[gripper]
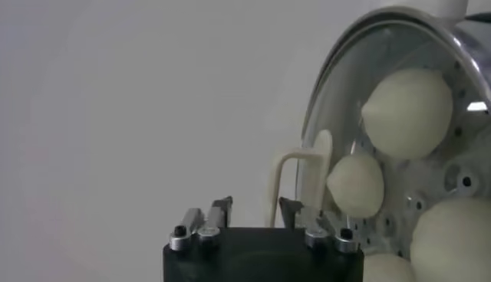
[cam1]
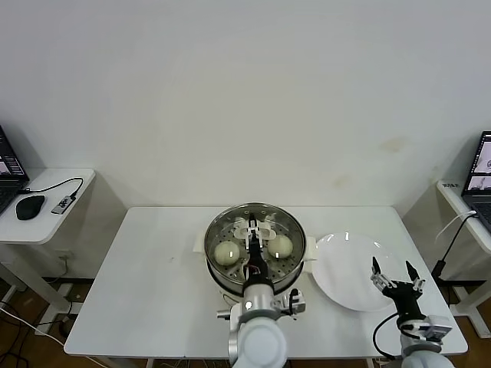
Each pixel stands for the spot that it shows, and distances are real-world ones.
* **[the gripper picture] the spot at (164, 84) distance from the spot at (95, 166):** 22 cm
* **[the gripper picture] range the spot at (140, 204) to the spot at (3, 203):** 27 cm
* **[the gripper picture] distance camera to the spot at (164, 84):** 49 cm
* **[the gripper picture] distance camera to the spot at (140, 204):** 53 cm
